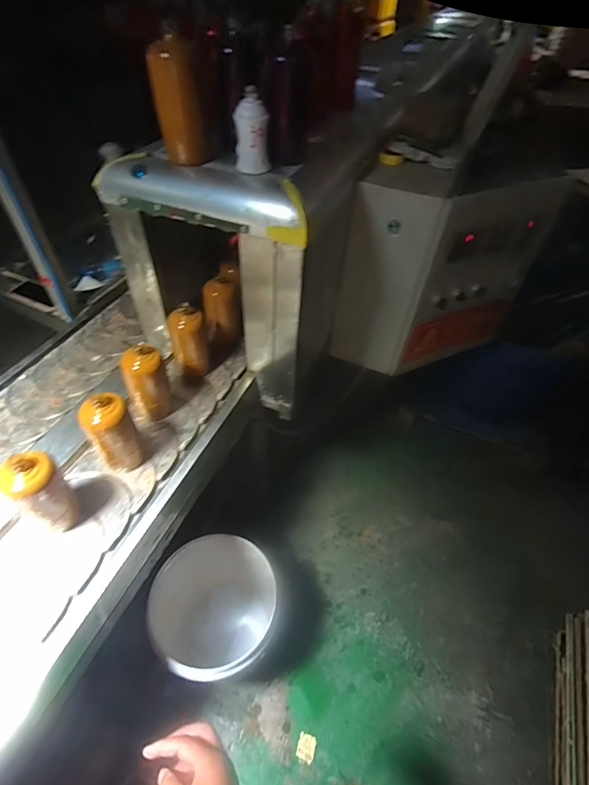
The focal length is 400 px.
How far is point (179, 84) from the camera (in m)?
0.652
